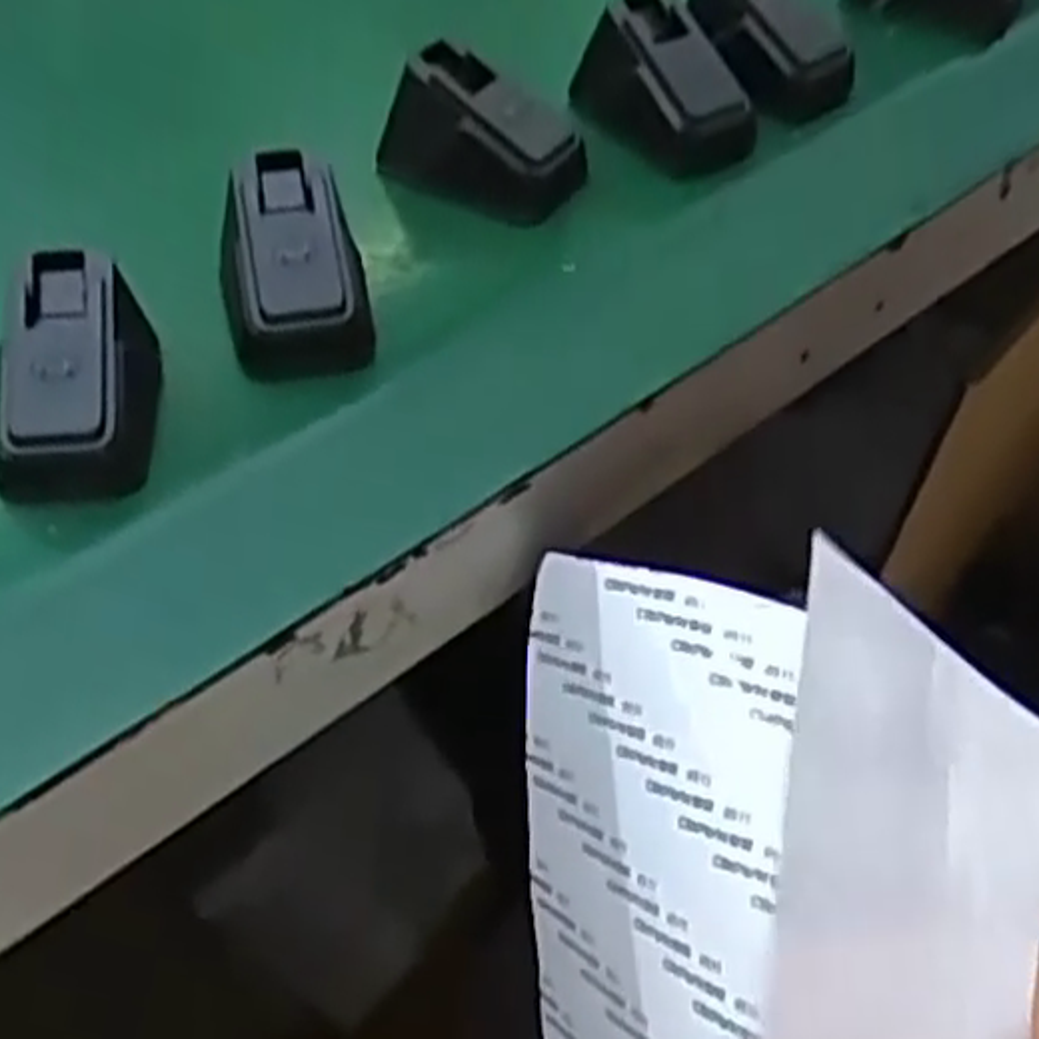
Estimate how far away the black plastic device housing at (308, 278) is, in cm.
41.6
